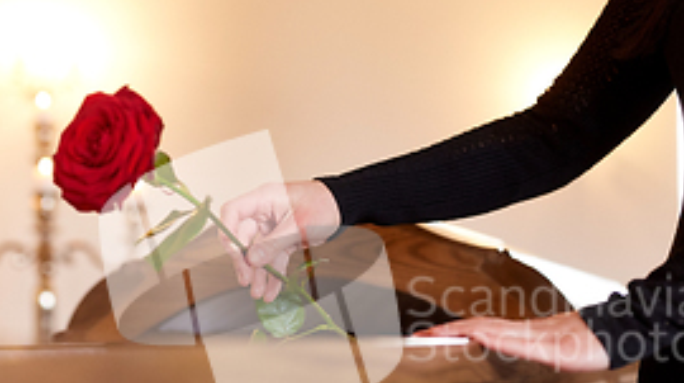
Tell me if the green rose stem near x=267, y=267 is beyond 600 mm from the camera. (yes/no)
Yes.
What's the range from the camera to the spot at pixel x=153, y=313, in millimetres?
1398 mm.
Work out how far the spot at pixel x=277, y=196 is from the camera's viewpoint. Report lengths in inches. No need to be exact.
49 in.
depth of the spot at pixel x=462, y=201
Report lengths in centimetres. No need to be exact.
137 cm.
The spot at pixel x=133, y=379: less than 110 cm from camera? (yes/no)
Yes.
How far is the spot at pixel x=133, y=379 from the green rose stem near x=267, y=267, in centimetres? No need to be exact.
43 cm.
